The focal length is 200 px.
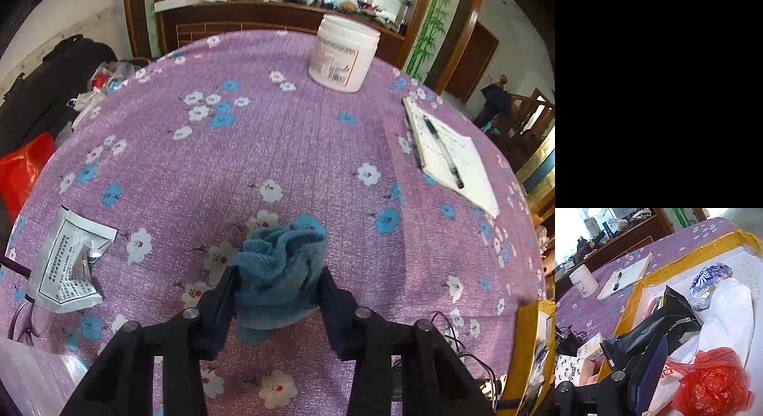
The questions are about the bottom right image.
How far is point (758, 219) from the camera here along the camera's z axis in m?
2.475

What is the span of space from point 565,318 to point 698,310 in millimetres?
607

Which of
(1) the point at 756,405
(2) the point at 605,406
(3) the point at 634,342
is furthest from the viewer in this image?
(3) the point at 634,342

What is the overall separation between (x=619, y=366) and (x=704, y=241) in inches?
16.98

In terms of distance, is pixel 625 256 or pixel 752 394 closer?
pixel 752 394

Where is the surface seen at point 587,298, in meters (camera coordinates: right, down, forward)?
(-0.280, -0.041, 0.722)

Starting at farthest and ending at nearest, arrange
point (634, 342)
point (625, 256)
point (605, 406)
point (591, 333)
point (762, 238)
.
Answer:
point (762, 238), point (625, 256), point (591, 333), point (634, 342), point (605, 406)

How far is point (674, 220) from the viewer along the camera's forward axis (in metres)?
1.362

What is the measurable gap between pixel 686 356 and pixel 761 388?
9.6 centimetres

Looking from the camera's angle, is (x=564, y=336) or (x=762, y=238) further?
(x=762, y=238)

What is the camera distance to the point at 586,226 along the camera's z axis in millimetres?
1453

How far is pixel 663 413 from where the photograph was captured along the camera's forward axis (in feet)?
0.572

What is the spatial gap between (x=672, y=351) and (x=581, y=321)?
1.348 ft

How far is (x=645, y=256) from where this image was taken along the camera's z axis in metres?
0.705

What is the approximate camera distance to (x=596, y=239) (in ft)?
4.591

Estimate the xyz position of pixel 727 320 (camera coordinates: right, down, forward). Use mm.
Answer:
(69, 9, 190)

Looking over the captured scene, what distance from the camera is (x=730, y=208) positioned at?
3832 mm

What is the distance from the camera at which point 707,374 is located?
136 mm

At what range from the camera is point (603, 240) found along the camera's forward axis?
140.5 centimetres

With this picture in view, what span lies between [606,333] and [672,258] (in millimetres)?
288

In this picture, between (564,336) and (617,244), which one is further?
(617,244)

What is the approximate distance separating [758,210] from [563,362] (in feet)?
12.022

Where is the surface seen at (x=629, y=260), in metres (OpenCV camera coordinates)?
(-0.123, -0.202, 0.773)
